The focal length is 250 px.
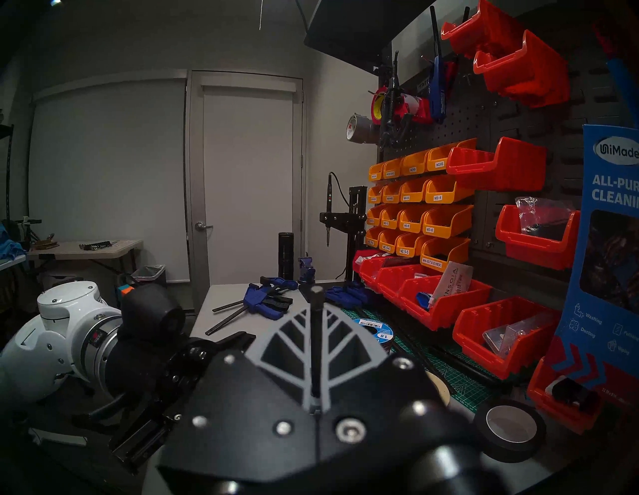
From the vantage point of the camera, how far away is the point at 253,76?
210.9cm

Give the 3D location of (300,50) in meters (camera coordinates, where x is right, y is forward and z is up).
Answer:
(-0.145, 2.187, 1.942)

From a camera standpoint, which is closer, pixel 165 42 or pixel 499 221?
pixel 499 221

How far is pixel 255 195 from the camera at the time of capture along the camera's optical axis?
7.684 feet

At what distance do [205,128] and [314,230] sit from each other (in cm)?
138.7

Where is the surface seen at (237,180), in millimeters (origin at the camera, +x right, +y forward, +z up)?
(-746, 2275, 620)

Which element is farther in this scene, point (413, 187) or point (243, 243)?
point (243, 243)

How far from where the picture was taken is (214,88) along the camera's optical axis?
207.1cm

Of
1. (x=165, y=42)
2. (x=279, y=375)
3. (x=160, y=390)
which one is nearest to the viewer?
(x=279, y=375)

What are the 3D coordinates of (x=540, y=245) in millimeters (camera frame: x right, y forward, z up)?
(273, 254, 0)

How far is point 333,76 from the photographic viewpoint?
5.254 ft

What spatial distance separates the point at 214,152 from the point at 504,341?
2.445 m

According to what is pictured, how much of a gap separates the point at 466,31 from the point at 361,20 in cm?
49.1

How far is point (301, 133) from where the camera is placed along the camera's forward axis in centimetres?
235.6

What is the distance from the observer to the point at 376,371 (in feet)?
0.234

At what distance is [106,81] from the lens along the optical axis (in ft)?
5.694

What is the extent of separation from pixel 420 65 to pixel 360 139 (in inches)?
12.94

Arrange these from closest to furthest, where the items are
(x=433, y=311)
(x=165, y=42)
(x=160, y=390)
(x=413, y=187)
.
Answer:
(x=160, y=390) → (x=433, y=311) → (x=413, y=187) → (x=165, y=42)

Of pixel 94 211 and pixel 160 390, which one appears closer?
pixel 160 390

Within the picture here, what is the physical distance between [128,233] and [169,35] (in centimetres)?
192.2

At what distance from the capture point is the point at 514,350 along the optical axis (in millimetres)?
267

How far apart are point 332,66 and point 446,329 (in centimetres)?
183.7

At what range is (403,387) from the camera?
65 millimetres
